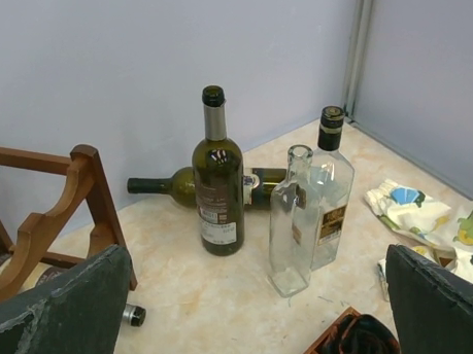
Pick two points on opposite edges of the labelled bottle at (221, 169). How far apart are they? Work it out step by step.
Actual size ≈ 6.9 cm
Edge pixels: (194, 172), (242, 168)
Apparent size = sqrt((242 - 194)^2 + (172 - 168)^2) = 48 px
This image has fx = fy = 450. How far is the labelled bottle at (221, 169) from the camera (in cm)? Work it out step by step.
Distance = focal length * actual size / apparent size = 450 * 6.9 / 48 = 64.7 cm
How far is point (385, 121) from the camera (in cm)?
103.6
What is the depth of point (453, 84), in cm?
85.5
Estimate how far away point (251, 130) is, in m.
0.953
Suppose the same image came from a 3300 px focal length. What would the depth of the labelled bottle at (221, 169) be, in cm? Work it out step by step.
Distance = focal length * actual size / apparent size = 3300 * 6.9 / 48 = 474.4 cm
